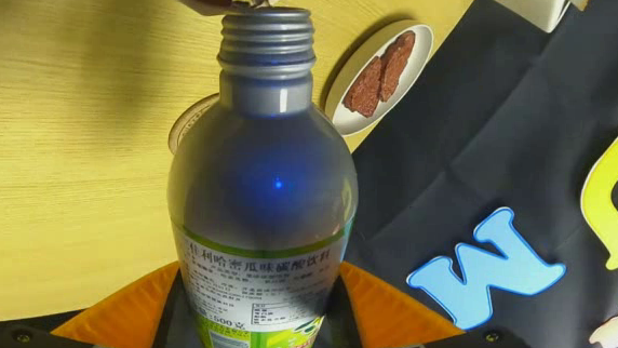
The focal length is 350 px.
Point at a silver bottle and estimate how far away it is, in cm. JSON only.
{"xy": [260, 179], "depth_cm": 8.8}
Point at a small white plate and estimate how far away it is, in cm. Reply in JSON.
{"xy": [347, 123], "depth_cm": 50.2}
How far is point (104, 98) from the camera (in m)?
0.251
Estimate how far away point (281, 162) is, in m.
0.089
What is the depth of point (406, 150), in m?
0.720
